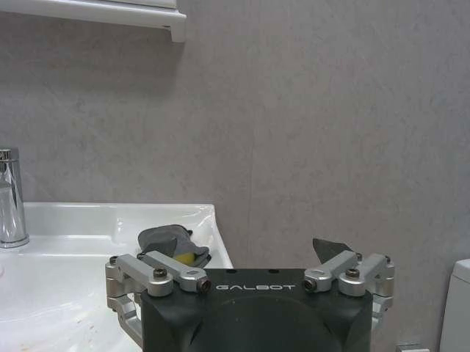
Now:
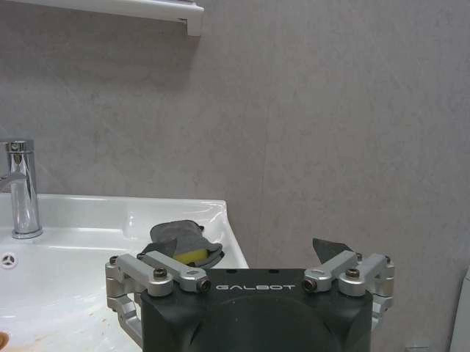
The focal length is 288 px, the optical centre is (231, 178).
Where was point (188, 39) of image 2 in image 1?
[173, 46]
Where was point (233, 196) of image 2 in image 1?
[221, 200]
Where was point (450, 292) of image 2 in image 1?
[438, 289]
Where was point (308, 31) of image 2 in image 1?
[291, 36]
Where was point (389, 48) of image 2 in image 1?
[371, 51]
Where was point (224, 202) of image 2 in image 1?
[212, 205]
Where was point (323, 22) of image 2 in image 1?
[306, 27]
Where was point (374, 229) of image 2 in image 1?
[362, 229]
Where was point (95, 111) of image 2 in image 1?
[81, 118]
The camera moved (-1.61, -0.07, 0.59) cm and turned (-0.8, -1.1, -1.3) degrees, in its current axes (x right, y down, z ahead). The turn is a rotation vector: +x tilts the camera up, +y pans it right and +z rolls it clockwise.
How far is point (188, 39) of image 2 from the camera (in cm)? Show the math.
Same point in image 1: (173, 46)
Lens distortion: small
With the camera's turn undone = (173, 46) rotated by (0.8, 1.1, 1.3) degrees = (181, 40)
Parallax in x = 181 − 188 = -7 px, too small to triangulate
Depth by eye ≈ 62.5 cm
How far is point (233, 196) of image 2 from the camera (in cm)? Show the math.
Same point in image 1: (221, 200)
Lens distortion: small
With the camera's turn undone = (221, 200) rotated by (0.8, 1.1, 1.3) degrees = (226, 196)
Parallax in x = 226 − 233 = -7 px, too small to triangulate
Depth by eye ≈ 69.5 cm
